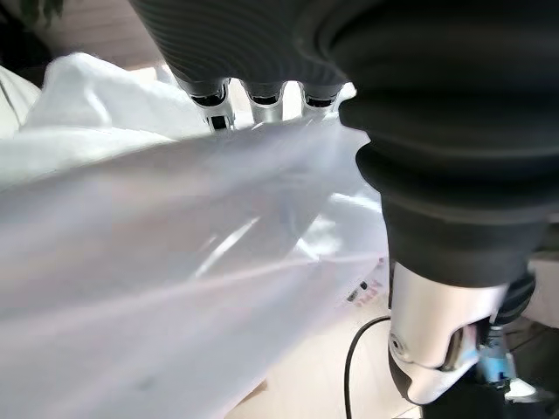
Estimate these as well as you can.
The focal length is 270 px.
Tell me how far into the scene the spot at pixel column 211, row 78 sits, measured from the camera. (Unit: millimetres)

90

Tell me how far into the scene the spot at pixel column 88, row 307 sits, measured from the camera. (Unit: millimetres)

129

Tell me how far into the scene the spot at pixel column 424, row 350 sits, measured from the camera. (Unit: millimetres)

106

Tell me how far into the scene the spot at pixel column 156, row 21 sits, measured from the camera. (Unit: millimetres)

67

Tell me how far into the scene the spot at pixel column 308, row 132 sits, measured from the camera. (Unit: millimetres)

128

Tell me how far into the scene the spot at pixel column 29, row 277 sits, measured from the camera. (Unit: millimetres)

127

